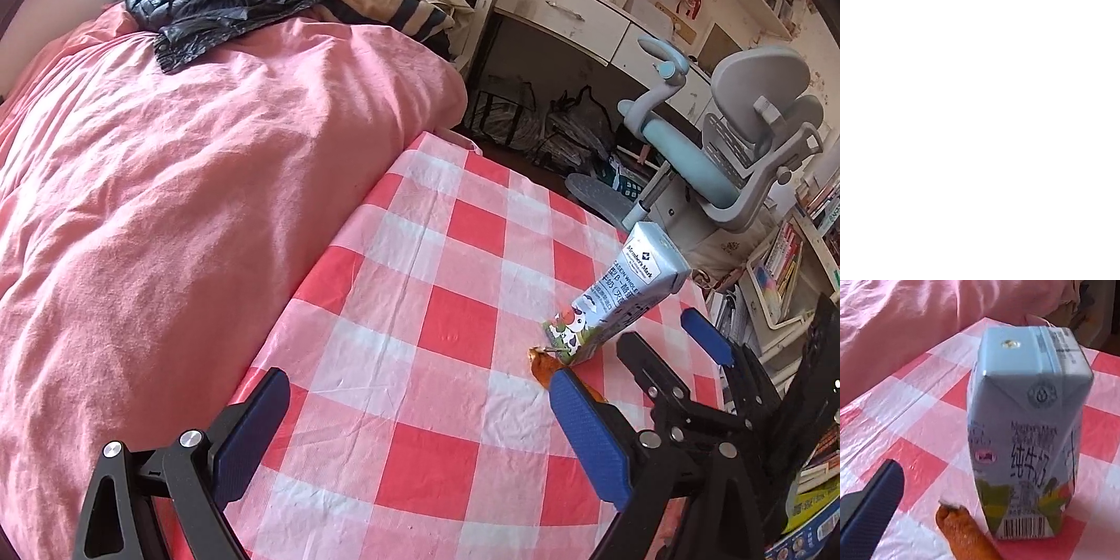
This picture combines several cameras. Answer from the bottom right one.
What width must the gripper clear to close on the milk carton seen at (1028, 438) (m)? 0.052 m.
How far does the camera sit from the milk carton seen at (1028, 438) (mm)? 129 mm.
